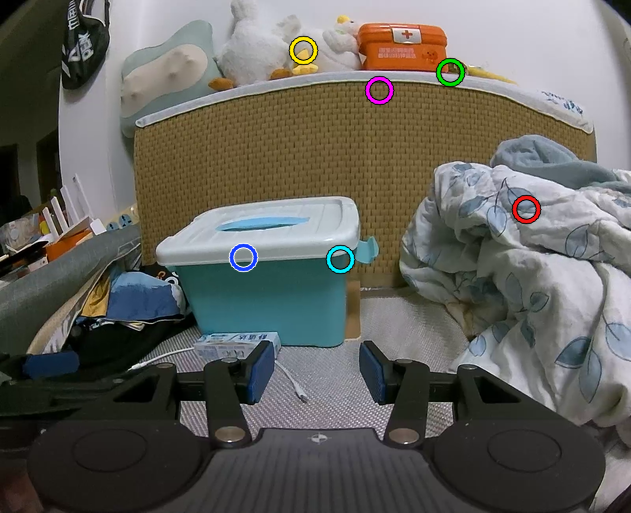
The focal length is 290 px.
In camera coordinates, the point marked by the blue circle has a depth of 32.4 centimeters.
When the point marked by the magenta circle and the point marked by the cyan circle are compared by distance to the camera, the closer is the point marked by the cyan circle.
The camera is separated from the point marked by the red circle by 24.1 centimeters.
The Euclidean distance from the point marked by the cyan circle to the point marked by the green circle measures 56.8 centimeters.
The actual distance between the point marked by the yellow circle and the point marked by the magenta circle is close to 20.5 centimeters.
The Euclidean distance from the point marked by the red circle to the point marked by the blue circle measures 31.3 centimeters.
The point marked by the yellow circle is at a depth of 50.2 centimeters.
